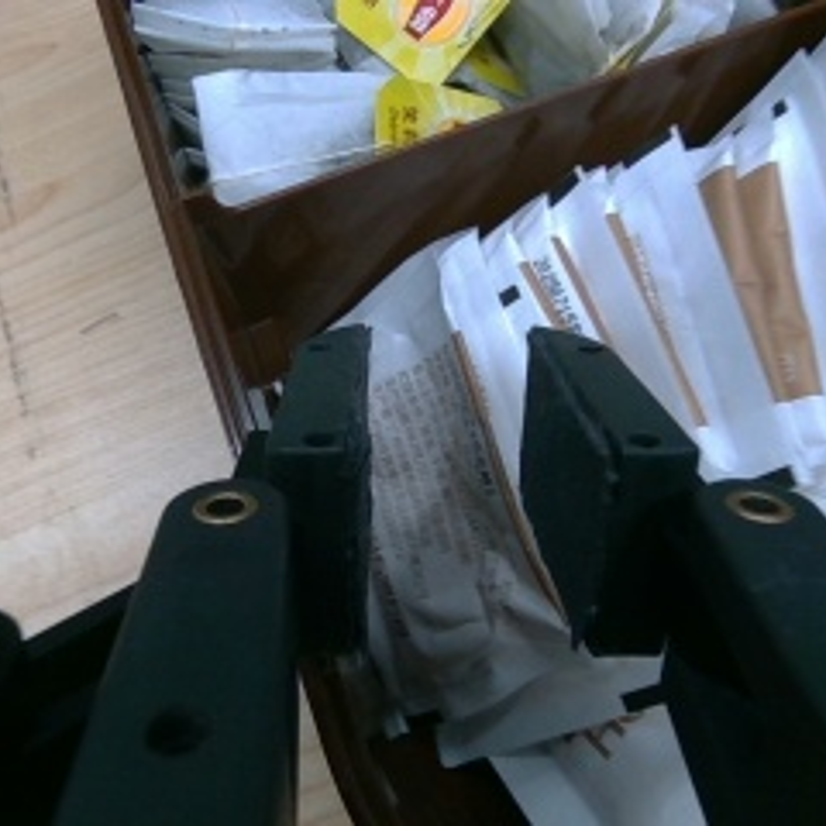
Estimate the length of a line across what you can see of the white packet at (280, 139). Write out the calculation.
Physical span ≈ 3.2 cm
Edges: (204, 139), (373, 139)
Span in the image = 373 − 204 = 169 px
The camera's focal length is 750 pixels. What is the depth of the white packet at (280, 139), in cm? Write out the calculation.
Depth = focal length × physical span / span in the image = 750 × 3.2 / 169 = 14.2 cm
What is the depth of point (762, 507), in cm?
7.4
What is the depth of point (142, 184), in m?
0.20
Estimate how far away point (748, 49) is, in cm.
13.1
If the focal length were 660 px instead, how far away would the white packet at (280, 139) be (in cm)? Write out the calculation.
Depth = focal length × physical span / span in the image = 660 × 3.2 / 169 = 12.5 cm
